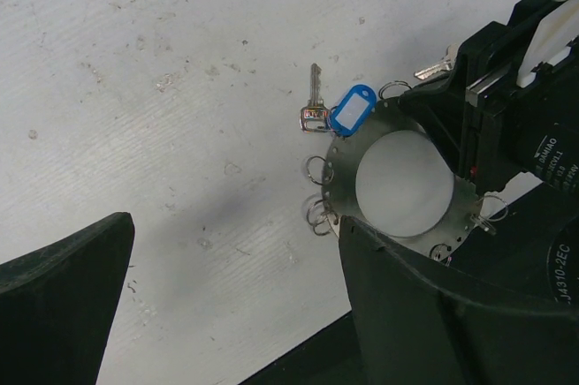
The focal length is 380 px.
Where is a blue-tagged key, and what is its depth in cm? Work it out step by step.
Position in the image: (355, 107)
Endpoints: (335, 131), (371, 89)
Size in pixels = √((371 - 335)² + (131 - 89)²) = 55 px
Real size ≈ 4.4 cm
Depth = focal length × real size / size in pixels = 380 × 4.4 / 55 = 30.4 cm
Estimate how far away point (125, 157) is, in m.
0.278
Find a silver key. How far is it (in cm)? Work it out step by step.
Position in the image: (314, 113)
Endpoints: (312, 65), (315, 131)
Size in pixels = √((315 - 312)² + (131 - 65)²) = 66 px
Real size ≈ 5.1 cm
Depth = focal length × real size / size in pixels = 380 × 5.1 / 66 = 29.4 cm
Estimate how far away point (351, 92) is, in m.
0.294
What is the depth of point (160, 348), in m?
0.285
